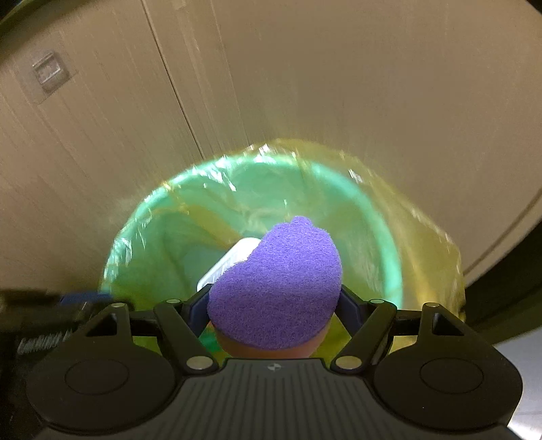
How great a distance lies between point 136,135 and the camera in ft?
0.835

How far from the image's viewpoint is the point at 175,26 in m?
0.207

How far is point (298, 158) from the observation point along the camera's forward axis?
0.992 ft

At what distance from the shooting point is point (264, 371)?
54mm

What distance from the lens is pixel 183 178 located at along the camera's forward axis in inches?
12.24

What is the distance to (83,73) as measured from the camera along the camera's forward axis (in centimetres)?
15.8

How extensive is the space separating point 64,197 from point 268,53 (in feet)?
0.887

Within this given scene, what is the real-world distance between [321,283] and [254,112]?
0.857ft

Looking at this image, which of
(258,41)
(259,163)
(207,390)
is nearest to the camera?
(207,390)

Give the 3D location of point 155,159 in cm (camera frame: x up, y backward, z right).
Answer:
(9.3, -29.8, -15.5)

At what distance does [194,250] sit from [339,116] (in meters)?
0.268

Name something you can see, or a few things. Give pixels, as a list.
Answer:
- small metal floor plate (47,71)
- purple scouring sponge (281,288)

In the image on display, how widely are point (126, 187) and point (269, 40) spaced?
240 millimetres

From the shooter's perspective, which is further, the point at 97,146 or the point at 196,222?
the point at 196,222

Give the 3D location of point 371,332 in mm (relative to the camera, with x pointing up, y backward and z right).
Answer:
(-32, -71, 31)

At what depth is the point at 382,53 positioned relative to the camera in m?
0.159

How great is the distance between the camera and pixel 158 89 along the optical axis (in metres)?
0.246
